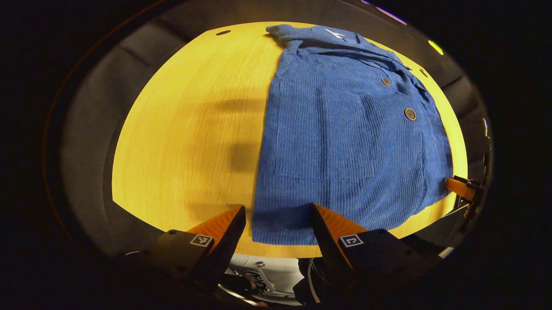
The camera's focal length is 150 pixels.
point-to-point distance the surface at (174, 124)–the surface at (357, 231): 30.0 cm.
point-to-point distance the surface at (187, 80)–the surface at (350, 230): 39.0 cm.
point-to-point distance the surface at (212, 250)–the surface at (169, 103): 30.3 cm.
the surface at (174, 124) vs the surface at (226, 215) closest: The surface at (226, 215).
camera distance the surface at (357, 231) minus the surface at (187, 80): -14.6 cm.
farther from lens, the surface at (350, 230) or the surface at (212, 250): The surface at (350, 230).
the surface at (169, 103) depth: 21.7 cm.
